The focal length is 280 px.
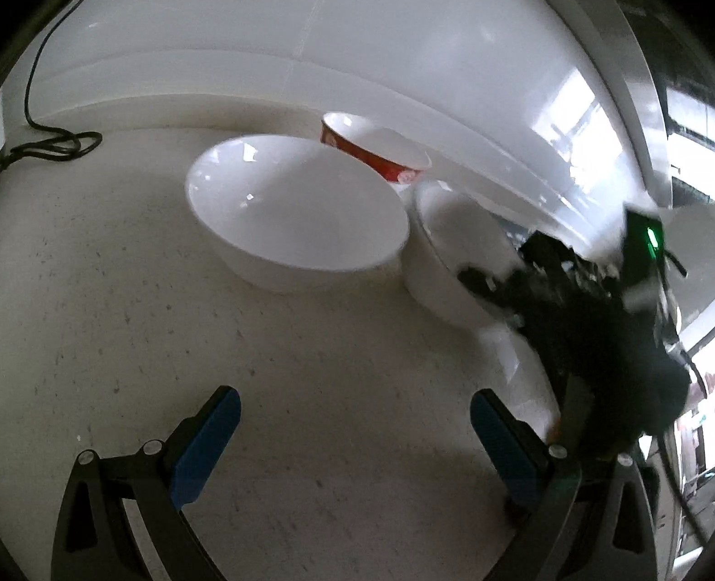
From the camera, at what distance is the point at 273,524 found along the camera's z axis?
0.282 feet

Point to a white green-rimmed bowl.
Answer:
(450, 259)

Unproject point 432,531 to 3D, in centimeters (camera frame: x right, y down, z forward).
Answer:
(4.1, 12.8, 10.5)

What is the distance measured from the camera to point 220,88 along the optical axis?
8.62 inches

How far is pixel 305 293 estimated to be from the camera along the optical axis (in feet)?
0.556

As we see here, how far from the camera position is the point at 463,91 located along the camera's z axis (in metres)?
0.288

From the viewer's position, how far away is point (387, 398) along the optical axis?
0.488 feet

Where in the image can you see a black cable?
[50,141]

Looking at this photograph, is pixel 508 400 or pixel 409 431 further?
pixel 508 400

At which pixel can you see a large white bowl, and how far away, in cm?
(296,209), 19.8 cm

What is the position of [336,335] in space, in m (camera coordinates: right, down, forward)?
(-0.012, 0.026, 0.161)

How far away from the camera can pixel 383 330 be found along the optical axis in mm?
177

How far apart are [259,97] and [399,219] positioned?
0.765 feet

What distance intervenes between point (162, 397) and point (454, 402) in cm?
16.7

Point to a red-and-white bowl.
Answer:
(373, 148)

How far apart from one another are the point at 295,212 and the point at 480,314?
145 mm

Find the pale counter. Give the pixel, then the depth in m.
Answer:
(268,359), 0.135 m

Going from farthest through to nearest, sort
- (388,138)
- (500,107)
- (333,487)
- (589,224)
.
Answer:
1. (589,224)
2. (500,107)
3. (388,138)
4. (333,487)

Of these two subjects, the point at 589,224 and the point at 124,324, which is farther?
the point at 589,224

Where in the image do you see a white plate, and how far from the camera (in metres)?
(519, 364), 0.214 metres

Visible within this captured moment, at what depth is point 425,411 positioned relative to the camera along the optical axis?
152 mm

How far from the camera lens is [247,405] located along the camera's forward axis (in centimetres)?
11.6

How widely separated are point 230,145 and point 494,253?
218 mm
